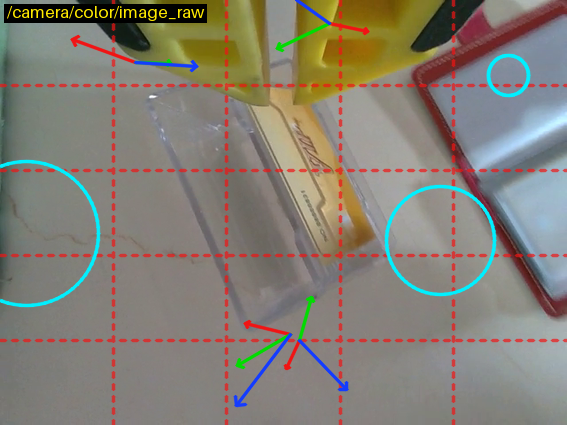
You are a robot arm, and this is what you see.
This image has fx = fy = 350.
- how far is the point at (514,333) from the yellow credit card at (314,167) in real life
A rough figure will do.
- 14 centimetres
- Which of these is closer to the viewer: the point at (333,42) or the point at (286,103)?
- The point at (333,42)
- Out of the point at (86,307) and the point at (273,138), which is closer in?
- The point at (273,138)
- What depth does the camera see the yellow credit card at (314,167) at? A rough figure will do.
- 17 centimetres
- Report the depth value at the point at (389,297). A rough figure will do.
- 19 centimetres
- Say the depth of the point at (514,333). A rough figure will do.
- 19 centimetres
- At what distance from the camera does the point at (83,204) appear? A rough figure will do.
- 20 centimetres
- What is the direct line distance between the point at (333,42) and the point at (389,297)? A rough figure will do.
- 15 centimetres
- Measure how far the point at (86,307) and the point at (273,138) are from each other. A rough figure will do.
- 14 centimetres
